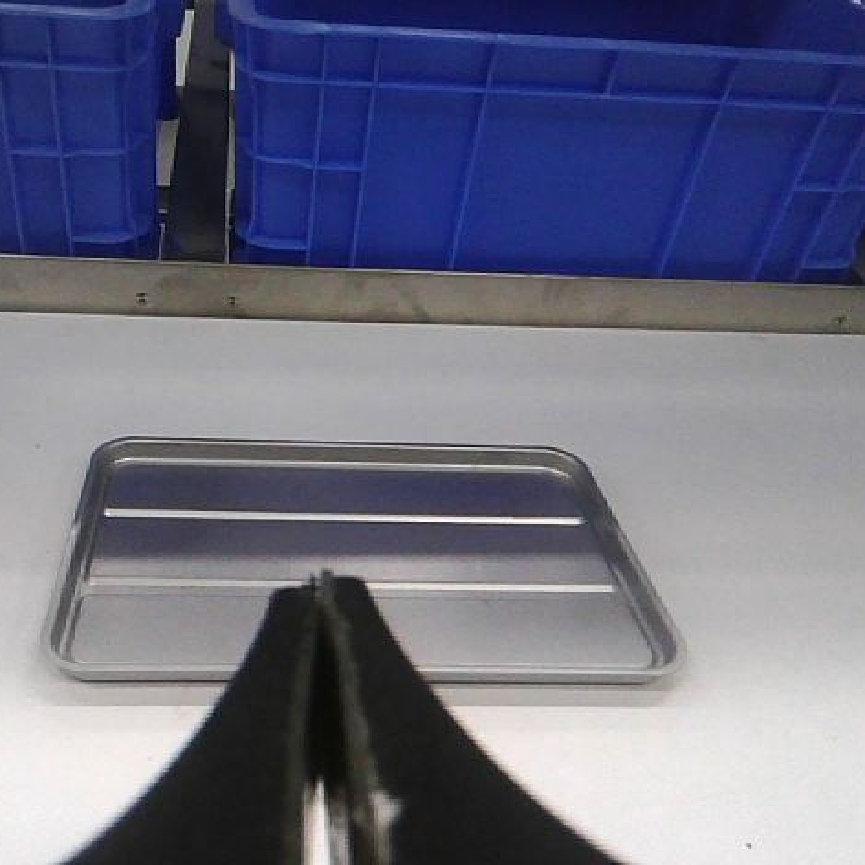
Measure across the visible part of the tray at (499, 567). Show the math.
Actual size: about 23.9 cm
Edges: (67, 559), (639, 562)
Size in the image = sqrt((639 - 67)^2 + (562 - 559)^2) = 572 px
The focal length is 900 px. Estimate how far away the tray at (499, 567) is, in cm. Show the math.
Distance from the camera = focal length * actual size / size in the image = 900 * 23.9 / 572 = 37.6 cm
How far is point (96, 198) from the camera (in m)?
0.543
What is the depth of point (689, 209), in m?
0.567
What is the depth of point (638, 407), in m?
0.515
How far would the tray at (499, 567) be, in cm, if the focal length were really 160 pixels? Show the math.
Distance from the camera = focal length * actual size / size in the image = 160 * 23.9 / 572 = 6.7 cm
